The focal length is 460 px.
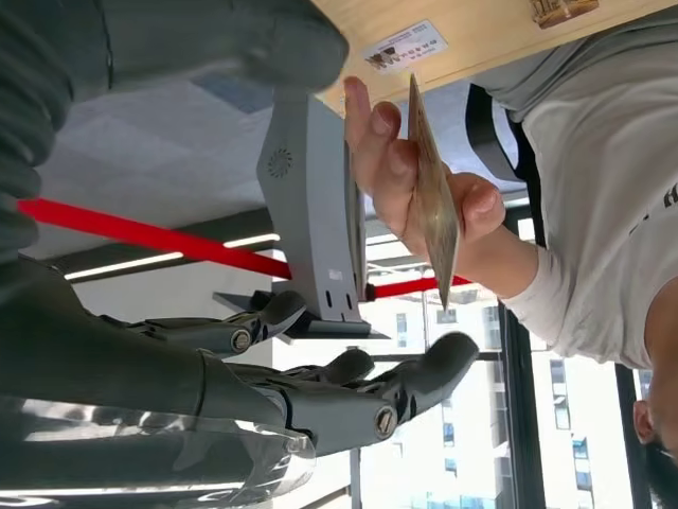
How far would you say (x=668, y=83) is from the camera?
648 millimetres

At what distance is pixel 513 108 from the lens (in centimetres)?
87.2

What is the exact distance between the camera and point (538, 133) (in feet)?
2.740

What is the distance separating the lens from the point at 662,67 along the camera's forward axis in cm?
65.0

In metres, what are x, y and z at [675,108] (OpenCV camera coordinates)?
(0.490, -0.212, 0.652)

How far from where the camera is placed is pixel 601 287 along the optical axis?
667 millimetres

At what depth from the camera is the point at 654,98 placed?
0.662 metres

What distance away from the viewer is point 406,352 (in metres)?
3.844

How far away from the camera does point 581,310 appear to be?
2.211ft

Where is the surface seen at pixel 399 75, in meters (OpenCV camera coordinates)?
(0.072, -0.212, 0.542)

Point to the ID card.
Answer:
[432, 195]
